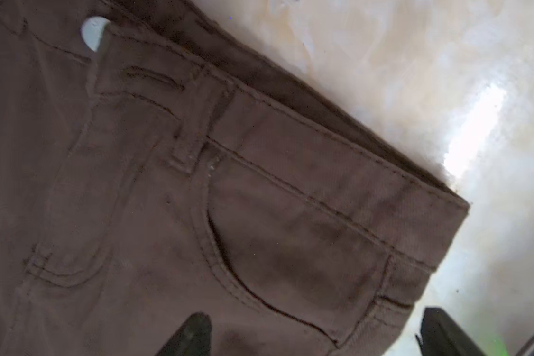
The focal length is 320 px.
- Which way should a virtual pan shift the view, left or right, so that the brown cloth located at (x=87, y=196) drifts toward the centre?
- Left.
- To bring the pale metal button located at (x=94, y=24) and the gripper together by moving only the gripper, which way should it go in the camera view: left or right?
- Left.
- Which way should the pale metal button located at (x=94, y=24) slide to get closer to the centre of the photo, left or right?
- Right.
- Reading the photo as a north-up map, which of the pocket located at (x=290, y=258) or the pale metal button located at (x=94, y=24) would you reach first when walking in from its southern edge?
- The pocket.
